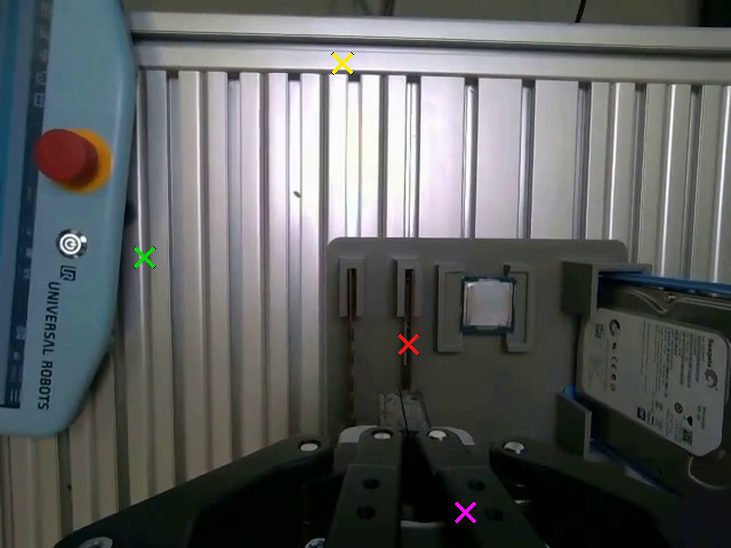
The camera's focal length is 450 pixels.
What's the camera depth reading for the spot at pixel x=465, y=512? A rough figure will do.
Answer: ~78 millimeters
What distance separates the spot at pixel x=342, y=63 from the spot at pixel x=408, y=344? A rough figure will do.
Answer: ~190 millimeters
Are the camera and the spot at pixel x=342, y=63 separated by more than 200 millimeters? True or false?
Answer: true
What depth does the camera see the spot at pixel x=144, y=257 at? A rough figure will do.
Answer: ~301 millimeters
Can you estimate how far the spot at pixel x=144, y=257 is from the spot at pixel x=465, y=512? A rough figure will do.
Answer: ~283 millimeters
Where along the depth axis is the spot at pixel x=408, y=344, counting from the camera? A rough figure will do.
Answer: ~300 millimeters
